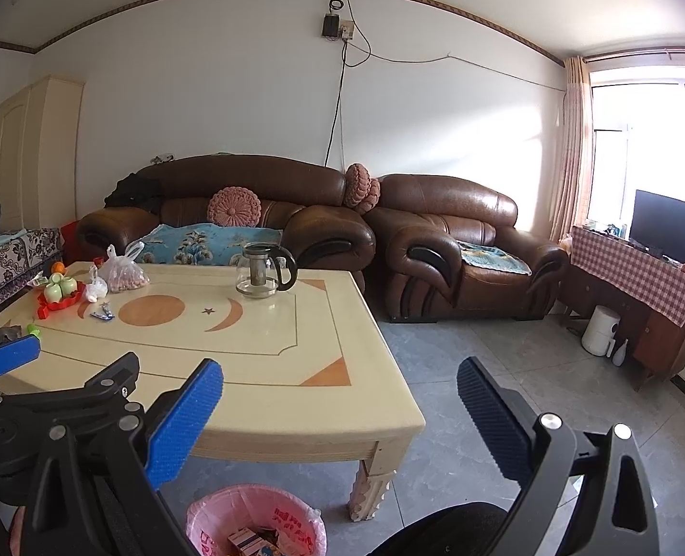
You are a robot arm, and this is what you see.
Say the depth of pixel (420,180). (in metres)
2.13
How far is pixel (496,213) from me, looking through this camera, in metres?
2.20
At what distance from the camera does pixel (143,214) appear, in metres?
1.59
Say the depth of pixel (481,313). (in metres)
1.76
What is the direct line distance between pixel (478,223) and pixel (420,180), in metres?
0.58
